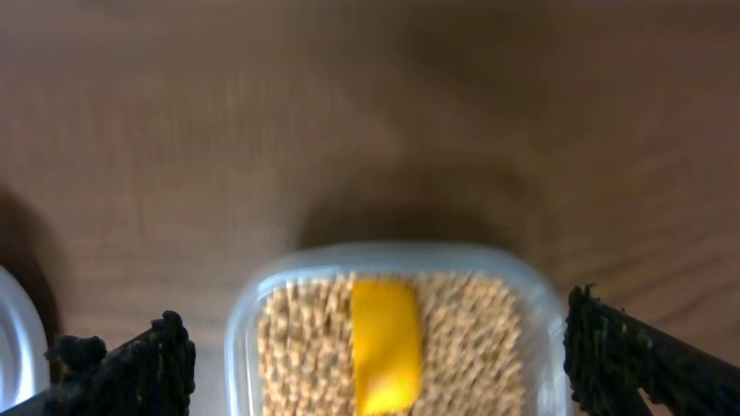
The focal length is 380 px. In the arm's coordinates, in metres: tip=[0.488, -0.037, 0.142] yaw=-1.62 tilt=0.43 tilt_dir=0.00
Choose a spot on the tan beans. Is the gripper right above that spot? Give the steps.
Tan beans: at (302, 348)
Going straight down, the gripper lands at: (371, 278)
Error right in the image ~ -0.034 m
Error up in the image ~ -0.036 m
Image right, in the arm's axes = (cos(yaw), sin(yaw)) = (cos(-1.62), sin(-1.62)) = (-0.049, -0.999)
Image up, in the arm's axes = (-sin(yaw), cos(yaw)) = (0.999, -0.049)
Move = error right * image right + error up * image up = -0.034 * (-0.049, -0.999) + (-0.036) * (0.999, -0.049) = (-0.034, 0.036) m
New position = tip + move = (0.488, -0.037) + (-0.034, 0.036) = (0.454, -0.001) m
Length of the move = sqrt((-0.034)**2 + 0.036**2) = 0.050 m
Lined up (within 0.02 m)? 0.050 >= 0.02, so no
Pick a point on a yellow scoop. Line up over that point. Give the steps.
Yellow scoop: at (384, 340)
Going straight down, the gripper lands at: (371, 278)
Error right in the image ~ 0.006 m
Error up in the image ~ -0.024 m
Image right, in the arm's axes = (cos(yaw), sin(yaw)) = (cos(-1.62), sin(-1.62)) = (-0.049, -0.999)
Image up, in the arm's axes = (-sin(yaw), cos(yaw)) = (0.999, -0.049)
Move = error right * image right + error up * image up = 0.006 * (-0.049, -0.999) + (-0.024) * (0.999, -0.049) = (-0.024, -0.005) m
New position = tip + move = (0.488, -0.037) + (-0.024, -0.005) = (0.464, -0.042) m
Length of the move = sqrt((-0.024)**2 + (-0.005)**2) = 0.025 m
Lined up before moving (within 0.02 m)? 0.025 >= 0.02, so no
